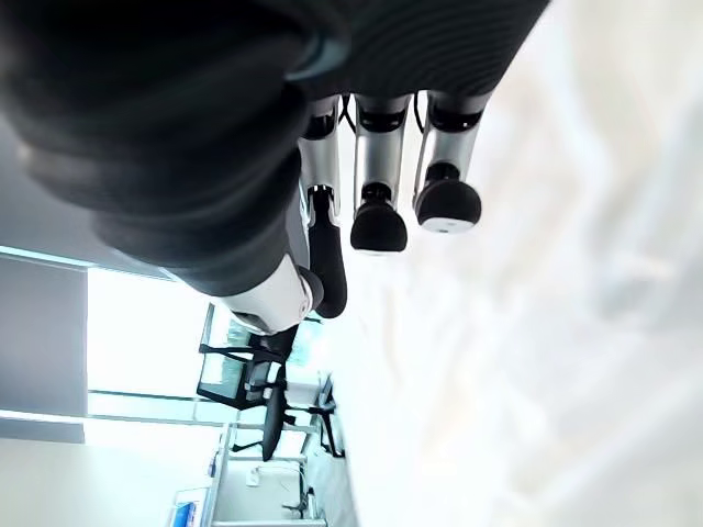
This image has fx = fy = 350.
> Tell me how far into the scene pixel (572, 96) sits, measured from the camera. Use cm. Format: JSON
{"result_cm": 20.0}
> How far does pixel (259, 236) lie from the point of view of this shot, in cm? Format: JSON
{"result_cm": 7.0}
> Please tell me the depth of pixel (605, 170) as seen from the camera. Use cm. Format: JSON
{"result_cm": 17.9}
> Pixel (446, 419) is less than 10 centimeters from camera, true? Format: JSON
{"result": false}
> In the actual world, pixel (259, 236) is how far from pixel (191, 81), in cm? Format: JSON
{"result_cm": 2.9}
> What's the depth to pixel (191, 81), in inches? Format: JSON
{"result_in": 1.9}
